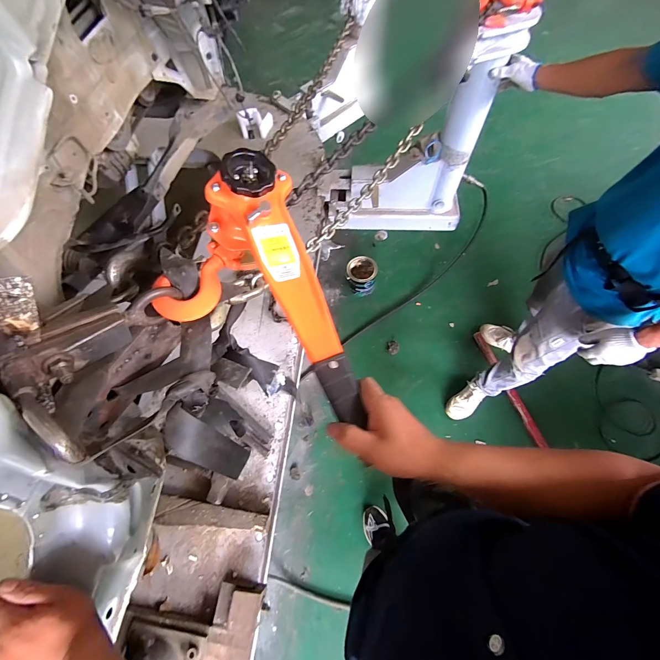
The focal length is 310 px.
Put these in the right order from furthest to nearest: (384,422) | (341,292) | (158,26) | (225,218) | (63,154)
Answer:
(341,292)
(158,26)
(63,154)
(225,218)
(384,422)

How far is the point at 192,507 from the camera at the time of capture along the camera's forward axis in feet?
2.884

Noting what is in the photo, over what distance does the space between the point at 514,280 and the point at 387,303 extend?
27.10 inches

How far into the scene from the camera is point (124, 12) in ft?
2.391

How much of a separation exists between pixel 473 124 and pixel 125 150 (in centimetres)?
115.6

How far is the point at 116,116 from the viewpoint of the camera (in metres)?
0.746

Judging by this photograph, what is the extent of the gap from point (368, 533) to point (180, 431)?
45.65 inches

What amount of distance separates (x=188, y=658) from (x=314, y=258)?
123.9 centimetres

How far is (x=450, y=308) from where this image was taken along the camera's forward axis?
5.535 feet

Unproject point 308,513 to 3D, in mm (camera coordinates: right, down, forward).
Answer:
(-90, 774, 1328)

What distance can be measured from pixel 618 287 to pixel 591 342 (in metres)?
0.147

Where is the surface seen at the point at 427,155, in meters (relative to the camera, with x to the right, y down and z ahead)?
(0.382, -0.690, 1.238)

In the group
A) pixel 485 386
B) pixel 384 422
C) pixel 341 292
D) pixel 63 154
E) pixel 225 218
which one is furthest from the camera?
pixel 341 292

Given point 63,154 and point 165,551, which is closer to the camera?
point 63,154

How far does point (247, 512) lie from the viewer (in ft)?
2.867

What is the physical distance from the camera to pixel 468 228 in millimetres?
1726

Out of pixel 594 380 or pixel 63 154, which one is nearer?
pixel 63 154

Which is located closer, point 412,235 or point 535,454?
point 535,454

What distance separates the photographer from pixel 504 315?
1666 millimetres

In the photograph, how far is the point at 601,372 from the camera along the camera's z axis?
4.739 ft

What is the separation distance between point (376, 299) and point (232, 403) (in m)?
0.955

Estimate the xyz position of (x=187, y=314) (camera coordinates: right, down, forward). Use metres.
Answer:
(-0.210, -0.022, 0.462)

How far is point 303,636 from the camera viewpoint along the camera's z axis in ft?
3.883
